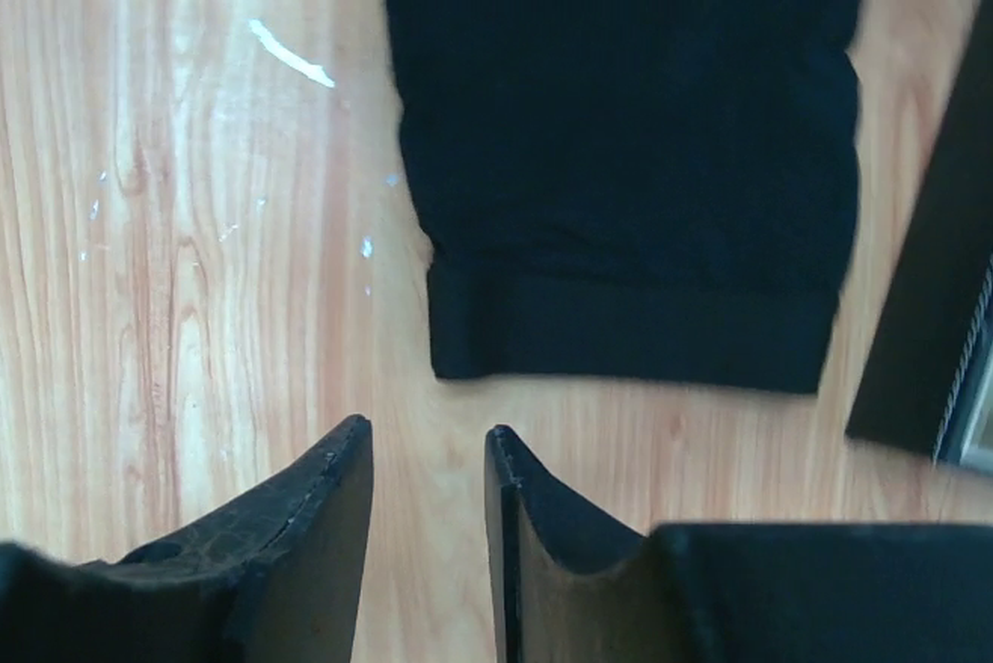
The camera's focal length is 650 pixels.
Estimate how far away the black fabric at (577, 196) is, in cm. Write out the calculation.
True size ≈ 17.1 cm
Endpoints: (412, 196), (857, 196)
Size in pixels = 857 − 412 = 445 px
Distance = focal length × true size ÷ size in pixels = 650 × 17.1 ÷ 445 = 25.0 cm
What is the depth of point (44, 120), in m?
0.217
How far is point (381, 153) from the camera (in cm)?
23.4
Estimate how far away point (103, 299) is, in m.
0.225
